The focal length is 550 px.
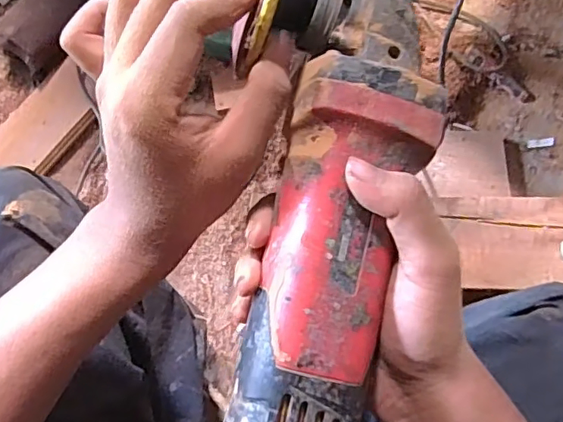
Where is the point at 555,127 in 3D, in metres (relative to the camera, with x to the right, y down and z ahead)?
(0.407, -0.127, 0.832)

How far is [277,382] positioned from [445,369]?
0.253 ft

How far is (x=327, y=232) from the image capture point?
24.6 cm

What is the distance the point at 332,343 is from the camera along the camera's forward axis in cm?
24.4

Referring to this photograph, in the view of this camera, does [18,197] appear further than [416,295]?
Yes

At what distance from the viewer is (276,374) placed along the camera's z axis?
0.242 m

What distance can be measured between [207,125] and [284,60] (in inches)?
1.94

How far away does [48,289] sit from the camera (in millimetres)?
281

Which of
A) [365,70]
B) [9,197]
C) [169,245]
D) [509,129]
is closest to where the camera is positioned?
[365,70]

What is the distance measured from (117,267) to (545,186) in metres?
0.704

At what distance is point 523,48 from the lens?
33.78 inches

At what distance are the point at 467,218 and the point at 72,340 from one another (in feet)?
1.894

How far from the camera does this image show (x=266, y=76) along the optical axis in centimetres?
24.8

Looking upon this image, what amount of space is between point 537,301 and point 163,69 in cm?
28.8

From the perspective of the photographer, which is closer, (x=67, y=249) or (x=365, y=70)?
(x=365, y=70)

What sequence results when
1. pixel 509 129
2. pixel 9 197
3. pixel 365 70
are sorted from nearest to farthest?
pixel 365 70 → pixel 9 197 → pixel 509 129

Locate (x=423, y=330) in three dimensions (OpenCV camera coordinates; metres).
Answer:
(0.062, 0.051, 0.249)

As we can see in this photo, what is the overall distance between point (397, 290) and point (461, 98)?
659mm

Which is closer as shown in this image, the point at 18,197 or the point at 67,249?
the point at 67,249

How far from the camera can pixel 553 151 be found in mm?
826

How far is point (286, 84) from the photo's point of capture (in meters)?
0.251

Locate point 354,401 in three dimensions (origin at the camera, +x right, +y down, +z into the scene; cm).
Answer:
(3.1, 8.1, 24.9)

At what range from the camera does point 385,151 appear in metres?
0.252
